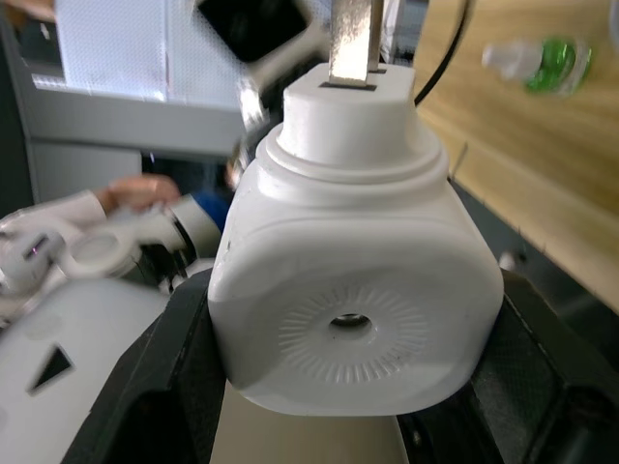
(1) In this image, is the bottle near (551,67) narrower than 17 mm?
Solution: No.
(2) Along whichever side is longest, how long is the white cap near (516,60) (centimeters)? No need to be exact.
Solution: 5 cm.
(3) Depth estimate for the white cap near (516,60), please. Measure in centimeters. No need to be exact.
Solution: 30 cm.
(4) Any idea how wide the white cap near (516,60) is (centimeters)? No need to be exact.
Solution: 3 cm.
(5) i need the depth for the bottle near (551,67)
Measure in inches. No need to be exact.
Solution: 12 in.
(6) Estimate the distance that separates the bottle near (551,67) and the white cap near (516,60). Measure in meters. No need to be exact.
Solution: 0.03 m.
